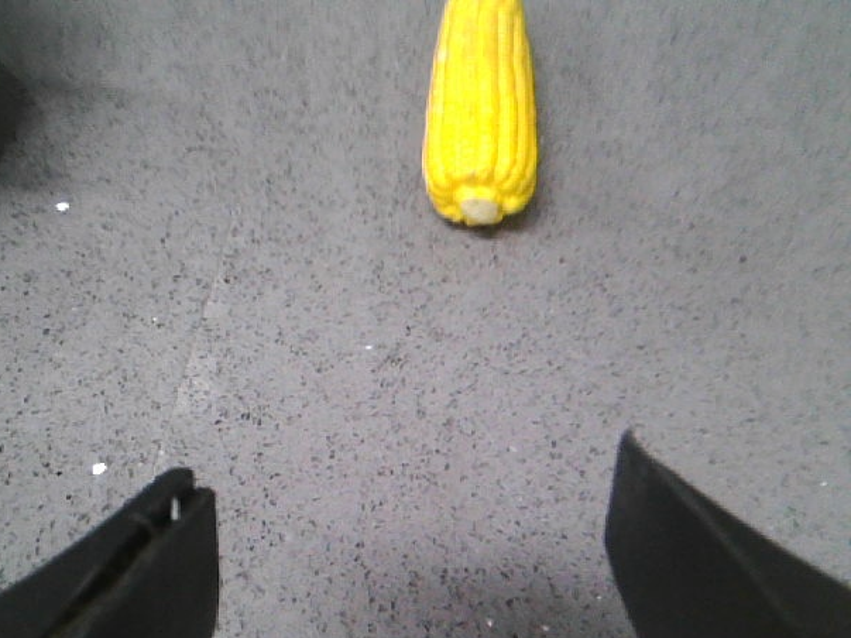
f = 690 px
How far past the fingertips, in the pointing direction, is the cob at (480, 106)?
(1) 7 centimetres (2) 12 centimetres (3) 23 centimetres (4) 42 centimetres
3
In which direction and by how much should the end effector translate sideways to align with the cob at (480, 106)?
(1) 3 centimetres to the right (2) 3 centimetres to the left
1
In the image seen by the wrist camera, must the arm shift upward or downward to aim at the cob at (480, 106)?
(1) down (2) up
2
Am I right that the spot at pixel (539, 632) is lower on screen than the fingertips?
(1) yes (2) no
1
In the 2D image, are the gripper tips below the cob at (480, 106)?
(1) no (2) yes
2
